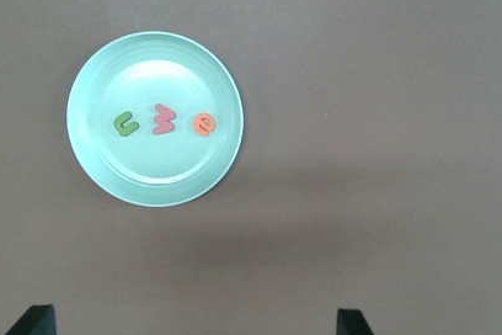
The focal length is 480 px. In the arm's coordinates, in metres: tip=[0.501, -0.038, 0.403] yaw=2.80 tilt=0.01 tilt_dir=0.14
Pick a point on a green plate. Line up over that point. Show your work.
Green plate: at (155, 180)
Where the gripper would land: (222, 156)
Gap right in the image ≈ -0.080 m
Gap up in the image ≈ -0.029 m
Image right, in the arm's axes = (cos(yaw), sin(yaw)) = (cos(2.80), sin(2.80)) = (-0.942, 0.335)
Image up, in the arm's axes = (-sin(yaw), cos(yaw)) = (-0.335, -0.942)
Move = gap right * image right + gap up * image up = -0.080 * (-0.942, 0.335) + (-0.029) * (-0.335, -0.942) = (0.085, 0.001) m
New position = tip + move = (0.501, -0.038) + (0.085, 0.001) = (0.586, -0.037) m
Distance to move = sqrt(0.085^2 + 0.001^2) = 0.085 m
Already lined up (within 0.02 m)? 0.085 >= 0.02, so no
